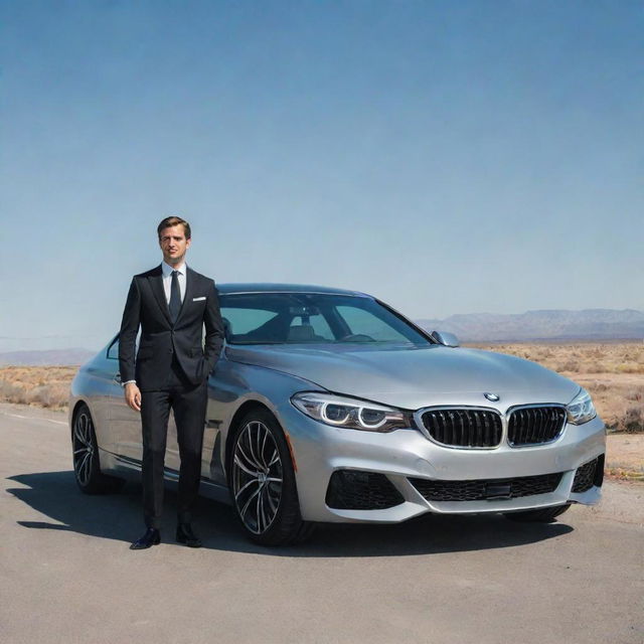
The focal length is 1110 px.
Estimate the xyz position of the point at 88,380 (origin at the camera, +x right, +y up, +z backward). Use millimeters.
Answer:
(-2005, -505, -9516)

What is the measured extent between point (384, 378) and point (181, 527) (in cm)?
166

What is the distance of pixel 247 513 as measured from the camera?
693 cm

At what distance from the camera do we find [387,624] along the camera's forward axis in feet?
16.3

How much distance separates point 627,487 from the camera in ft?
31.1

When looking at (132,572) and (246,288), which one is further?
(246,288)

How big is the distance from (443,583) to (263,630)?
4.08 feet

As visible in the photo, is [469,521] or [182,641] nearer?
[182,641]

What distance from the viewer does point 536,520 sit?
758 centimetres

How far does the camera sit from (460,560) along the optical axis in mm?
6332

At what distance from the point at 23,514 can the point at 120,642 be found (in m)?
3.85

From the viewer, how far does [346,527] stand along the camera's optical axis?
7.43 meters

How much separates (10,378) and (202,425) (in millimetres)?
53842

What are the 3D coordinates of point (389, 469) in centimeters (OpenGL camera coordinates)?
(38, -82, -620)

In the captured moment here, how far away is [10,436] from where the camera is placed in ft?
51.3

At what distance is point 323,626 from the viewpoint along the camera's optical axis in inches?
195

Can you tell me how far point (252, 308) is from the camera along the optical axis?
8047mm

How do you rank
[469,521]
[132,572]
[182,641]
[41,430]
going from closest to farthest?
[182,641]
[132,572]
[469,521]
[41,430]

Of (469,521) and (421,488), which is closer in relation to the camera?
(421,488)

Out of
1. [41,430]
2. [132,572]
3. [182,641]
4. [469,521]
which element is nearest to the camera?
[182,641]

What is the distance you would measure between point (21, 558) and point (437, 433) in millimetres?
2595

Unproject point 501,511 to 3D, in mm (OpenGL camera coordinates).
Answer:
(1040, -1098, -6430)

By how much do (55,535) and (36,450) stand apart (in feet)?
20.7
